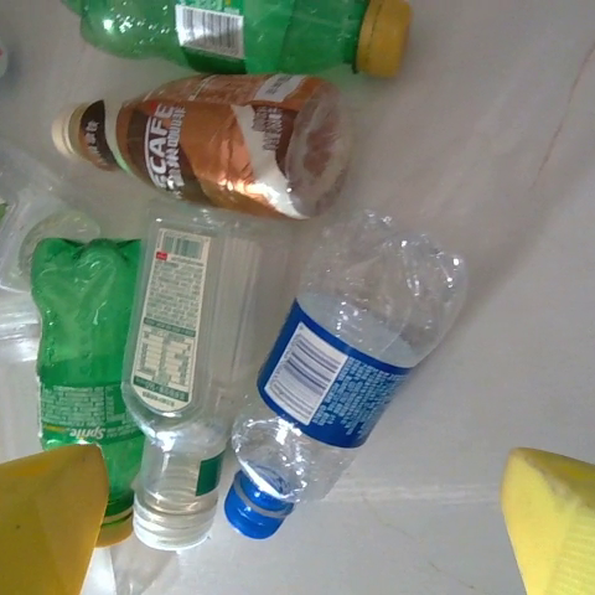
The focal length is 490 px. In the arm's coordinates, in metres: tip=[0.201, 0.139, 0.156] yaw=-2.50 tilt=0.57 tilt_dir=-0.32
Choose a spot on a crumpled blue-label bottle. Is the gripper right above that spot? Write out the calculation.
Crumpled blue-label bottle: at (351, 360)
Going straight down, the gripper lands at: (391, 383)
Error right in the image ≈ -0.013 m
Error up in the image ≈ 0.009 m
Image right, in the arm's axes = (cos(yaw), sin(yaw)) = (cos(-2.50), sin(-2.50)) = (-0.801, -0.598)
Image up, in the arm's axes = (-sin(yaw), cos(yaw)) = (0.598, -0.801)
Move = error right × image right + error up × image up = -0.013 × (-0.801, -0.598) + 0.009 × (0.598, -0.801) = (0.016, 0.001) m
Goal = tip + move = (0.201, 0.139) + (0.016, 0.001) = (0.217, 0.140) m
Length of the move = √(0.016² + 0.001²) = 0.016 m
Lined up (within 0.02 m)? 0.016 < 0.02, so yes
